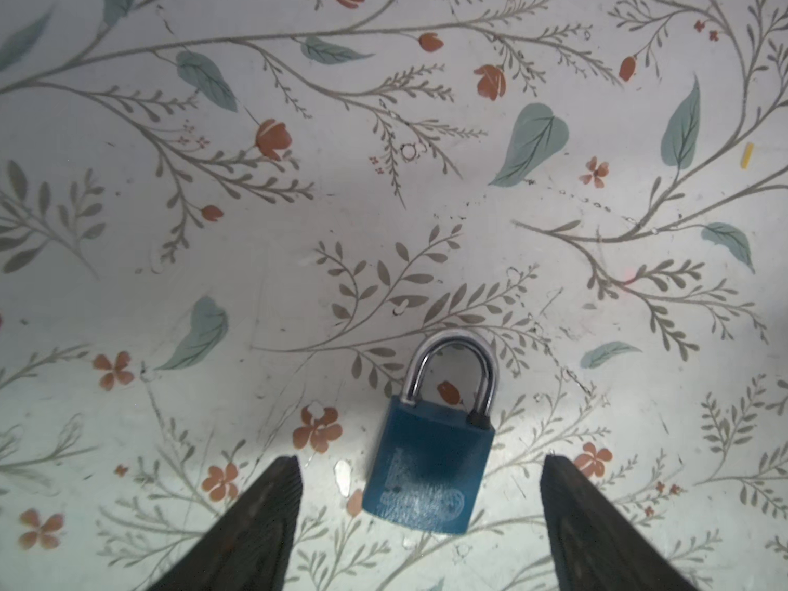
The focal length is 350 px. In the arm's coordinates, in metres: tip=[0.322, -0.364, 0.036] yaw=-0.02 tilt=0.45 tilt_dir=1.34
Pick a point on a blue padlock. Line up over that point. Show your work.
Blue padlock: pixel (426, 481)
Spot straight below the gripper: (412, 442)
Gap right in the image ≈ 0.005 m
Gap up in the image ≈ -0.013 m
Image right, in the arm's axes = (cos(yaw), sin(yaw)) = (cos(-0.02), sin(-0.02)) = (1.000, -0.020)
Image up, in the arm's axes = (-sin(yaw), cos(yaw)) = (0.020, 1.000)
Move = gap right · image right + gap up · image up = 0.005 · (1.000, -0.020) + (-0.013) · (0.020, 1.000) = (0.005, -0.013) m
New position = tip + move = (0.322, -0.364) + (0.005, -0.013) = (0.327, -0.377) m
Length of the move = √(0.005² + (-0.013)²) = 0.014 m
Lined up to begin with (within 0.02 m)? 0.014 < 0.02, so yes
